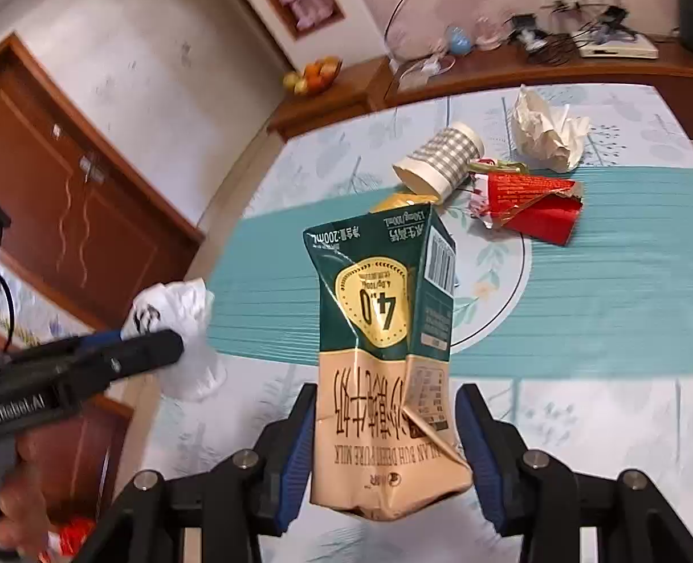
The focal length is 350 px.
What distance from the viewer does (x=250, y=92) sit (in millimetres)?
2593

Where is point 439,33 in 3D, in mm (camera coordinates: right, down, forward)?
(386, -1160, 1268)

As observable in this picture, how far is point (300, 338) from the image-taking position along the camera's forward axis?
351 mm

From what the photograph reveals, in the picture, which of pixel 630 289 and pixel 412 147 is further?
pixel 412 147

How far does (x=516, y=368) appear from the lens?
0.227 meters

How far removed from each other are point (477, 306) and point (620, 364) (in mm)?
126

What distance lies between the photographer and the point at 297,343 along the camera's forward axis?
0.349 m

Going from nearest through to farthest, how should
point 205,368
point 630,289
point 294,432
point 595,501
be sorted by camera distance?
point 595,501
point 294,432
point 205,368
point 630,289

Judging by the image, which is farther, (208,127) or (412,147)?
(208,127)

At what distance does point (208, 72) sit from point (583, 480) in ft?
9.707

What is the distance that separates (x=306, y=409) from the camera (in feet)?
0.326

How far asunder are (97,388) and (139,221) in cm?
231.3

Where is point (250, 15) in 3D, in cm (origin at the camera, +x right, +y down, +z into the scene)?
(-96.0, -241.6, 240.2)

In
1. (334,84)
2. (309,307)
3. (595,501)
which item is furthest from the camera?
(334,84)

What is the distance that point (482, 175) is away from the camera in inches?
11.09

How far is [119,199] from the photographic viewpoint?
6.097ft

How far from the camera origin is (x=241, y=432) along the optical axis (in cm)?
32.2

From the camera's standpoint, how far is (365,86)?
1165mm

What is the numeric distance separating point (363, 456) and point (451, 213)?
29.4 centimetres

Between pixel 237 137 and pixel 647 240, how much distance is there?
2.812 m

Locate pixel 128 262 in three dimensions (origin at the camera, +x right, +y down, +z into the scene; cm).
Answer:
(-141.7, -13.9, 192.8)

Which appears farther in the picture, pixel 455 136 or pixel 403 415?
pixel 455 136
